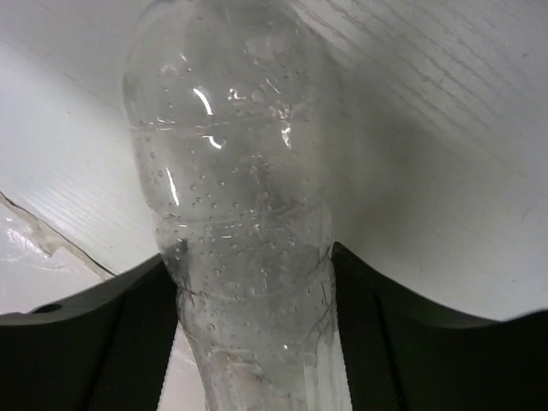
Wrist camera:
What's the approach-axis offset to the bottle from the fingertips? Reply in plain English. Approximately 2.5 centimeters.
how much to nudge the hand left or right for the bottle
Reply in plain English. Maybe 1.0 centimeters to the left.
